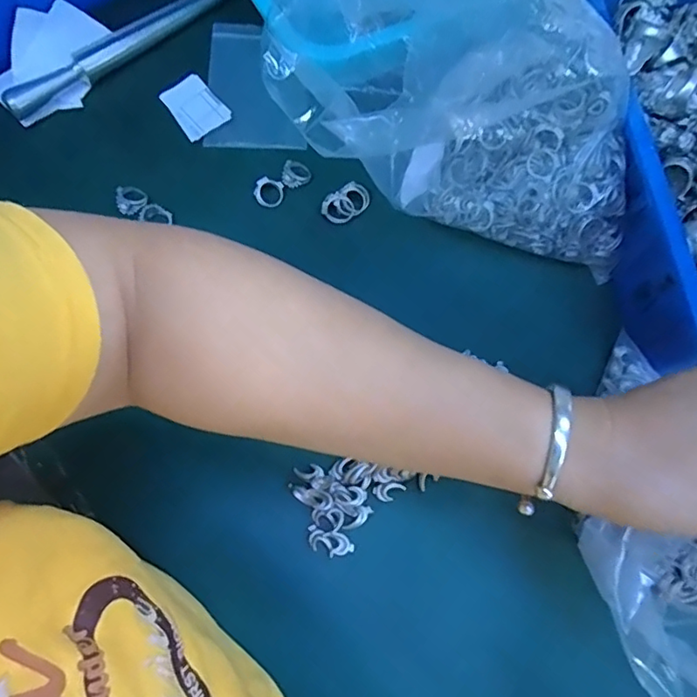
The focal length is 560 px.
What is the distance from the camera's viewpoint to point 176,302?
0.685ft

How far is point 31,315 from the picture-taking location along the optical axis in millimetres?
165

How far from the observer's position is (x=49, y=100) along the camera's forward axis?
1.402 feet

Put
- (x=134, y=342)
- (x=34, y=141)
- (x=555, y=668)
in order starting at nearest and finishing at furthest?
(x=134, y=342)
(x=555, y=668)
(x=34, y=141)

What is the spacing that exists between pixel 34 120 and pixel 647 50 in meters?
0.448

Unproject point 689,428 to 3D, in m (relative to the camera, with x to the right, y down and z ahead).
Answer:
(0.116, 0.027, 0.190)

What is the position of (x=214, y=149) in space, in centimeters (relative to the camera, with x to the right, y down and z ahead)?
(-10.3, -15.3, 43.1)

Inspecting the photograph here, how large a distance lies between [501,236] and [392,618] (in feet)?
0.884

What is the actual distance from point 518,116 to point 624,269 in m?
0.132

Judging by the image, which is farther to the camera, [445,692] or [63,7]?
[63,7]

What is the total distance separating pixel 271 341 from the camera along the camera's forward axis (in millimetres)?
214

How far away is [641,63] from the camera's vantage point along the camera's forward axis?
0.383 meters

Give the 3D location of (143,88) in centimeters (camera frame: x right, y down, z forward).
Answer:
(-16.4, -20.8, 44.6)

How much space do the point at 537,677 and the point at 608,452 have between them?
21.2 centimetres

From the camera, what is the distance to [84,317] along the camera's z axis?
18.0 centimetres

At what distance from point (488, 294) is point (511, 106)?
0.142 meters

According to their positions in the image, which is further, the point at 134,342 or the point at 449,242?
the point at 449,242

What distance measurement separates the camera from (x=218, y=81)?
45.0 centimetres

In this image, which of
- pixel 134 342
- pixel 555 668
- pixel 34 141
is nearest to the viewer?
pixel 134 342

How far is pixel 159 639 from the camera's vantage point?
216 millimetres

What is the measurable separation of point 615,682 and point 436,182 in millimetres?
335

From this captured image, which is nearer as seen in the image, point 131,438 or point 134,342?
point 134,342

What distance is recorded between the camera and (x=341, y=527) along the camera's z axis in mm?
344
